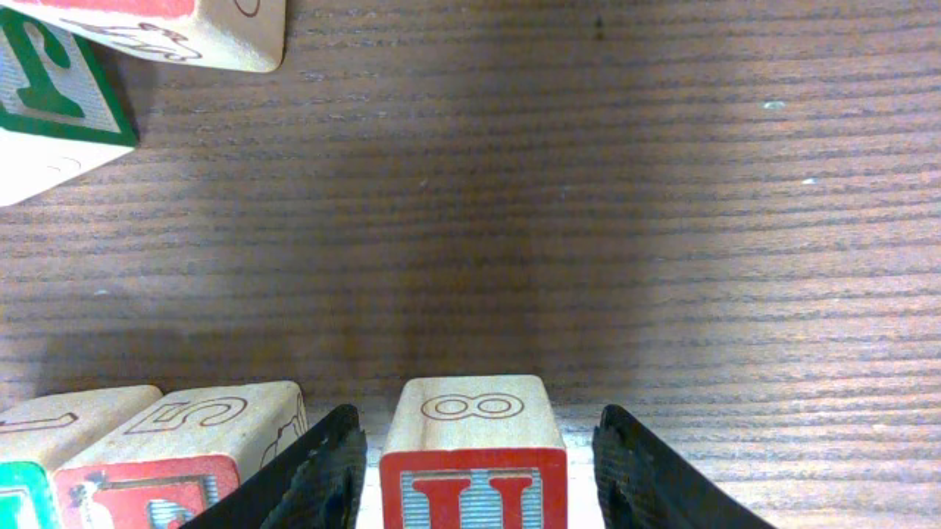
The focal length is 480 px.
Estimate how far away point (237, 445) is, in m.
0.08
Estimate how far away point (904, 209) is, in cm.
9.9
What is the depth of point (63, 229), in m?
0.10
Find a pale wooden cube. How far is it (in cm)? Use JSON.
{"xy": [472, 465], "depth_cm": 7.4}
